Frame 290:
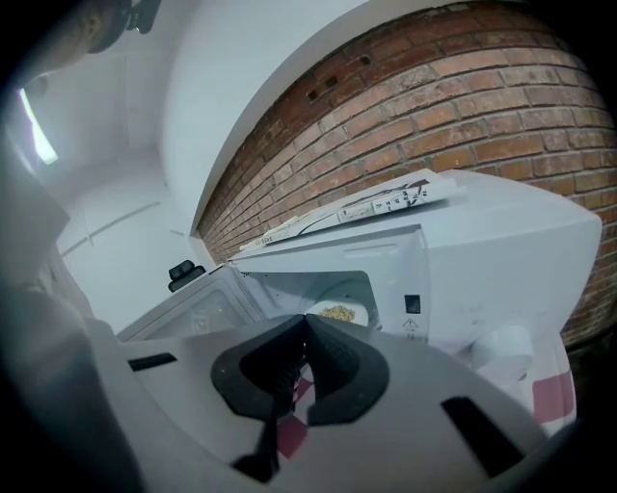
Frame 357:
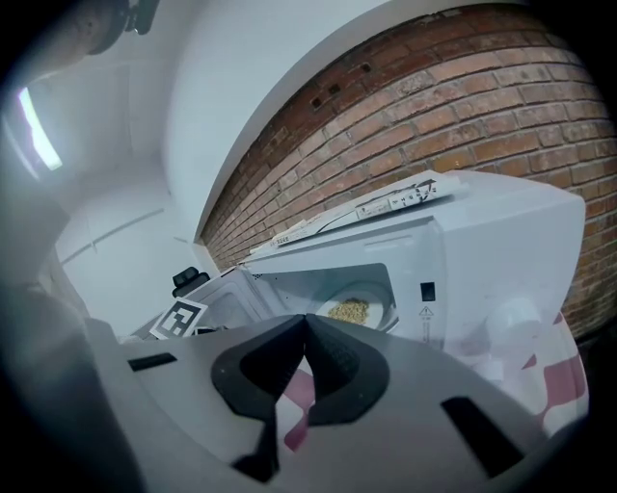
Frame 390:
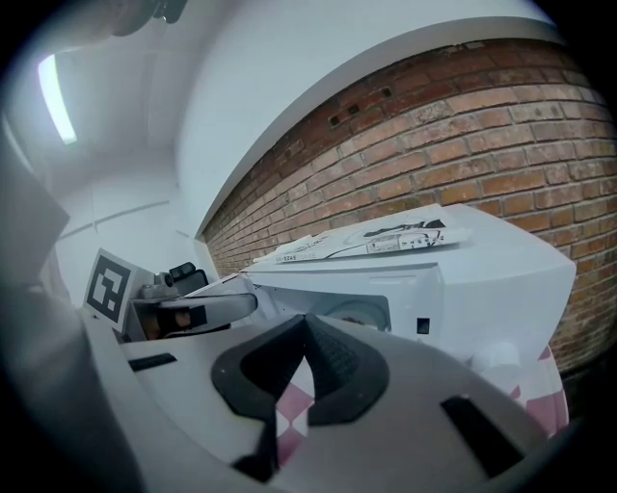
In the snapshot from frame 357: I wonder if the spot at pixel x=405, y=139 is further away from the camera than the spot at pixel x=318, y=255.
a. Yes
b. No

a

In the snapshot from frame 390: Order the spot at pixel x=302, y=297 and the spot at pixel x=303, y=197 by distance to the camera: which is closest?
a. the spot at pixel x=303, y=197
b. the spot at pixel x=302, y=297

b

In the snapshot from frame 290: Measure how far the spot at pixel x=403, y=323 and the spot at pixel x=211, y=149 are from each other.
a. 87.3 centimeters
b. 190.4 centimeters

a

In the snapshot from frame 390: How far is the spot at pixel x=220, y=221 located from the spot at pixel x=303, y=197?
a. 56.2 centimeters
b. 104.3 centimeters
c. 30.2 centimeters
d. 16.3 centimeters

b

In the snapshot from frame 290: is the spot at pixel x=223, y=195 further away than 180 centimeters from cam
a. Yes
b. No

b

